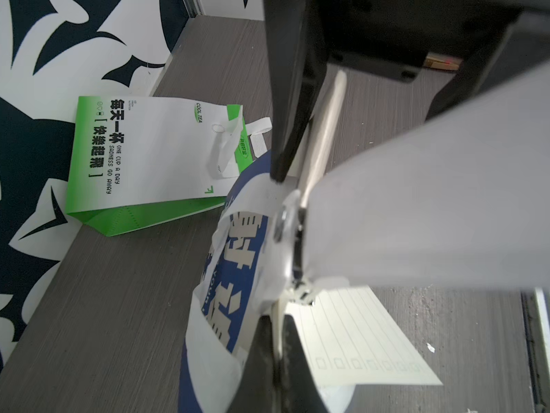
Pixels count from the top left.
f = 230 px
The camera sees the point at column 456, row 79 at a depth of 9.6 centimetres.
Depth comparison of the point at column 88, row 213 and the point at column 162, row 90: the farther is the point at column 162, row 90.
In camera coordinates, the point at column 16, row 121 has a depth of 31.9 centimetres.
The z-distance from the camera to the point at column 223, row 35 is 57.1 centimetres.
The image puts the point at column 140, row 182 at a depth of 33.8 centimetres.
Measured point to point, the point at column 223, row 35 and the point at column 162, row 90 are 21.2 centimetres apart.
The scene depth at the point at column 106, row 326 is 35.2 centimetres.
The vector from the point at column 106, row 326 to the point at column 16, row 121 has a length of 30.5 centimetres.
